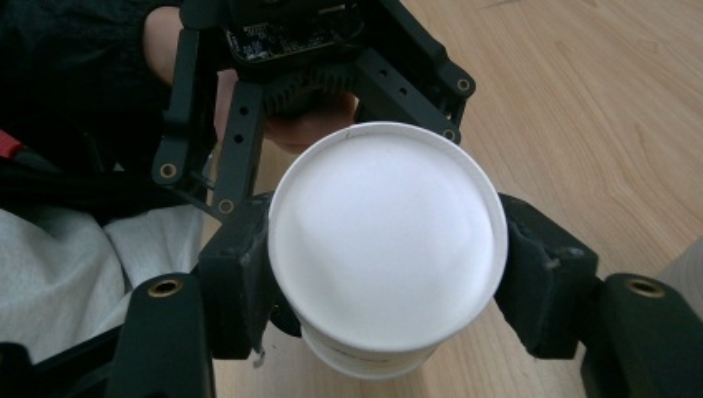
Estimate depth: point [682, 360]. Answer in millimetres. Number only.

52

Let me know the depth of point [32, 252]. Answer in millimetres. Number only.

252

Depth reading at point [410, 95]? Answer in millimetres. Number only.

137

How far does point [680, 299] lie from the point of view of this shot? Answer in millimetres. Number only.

63

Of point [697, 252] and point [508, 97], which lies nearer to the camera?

point [697, 252]

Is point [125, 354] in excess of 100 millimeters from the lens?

no

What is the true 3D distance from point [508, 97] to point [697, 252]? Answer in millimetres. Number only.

199

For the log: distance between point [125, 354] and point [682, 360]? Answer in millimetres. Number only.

82

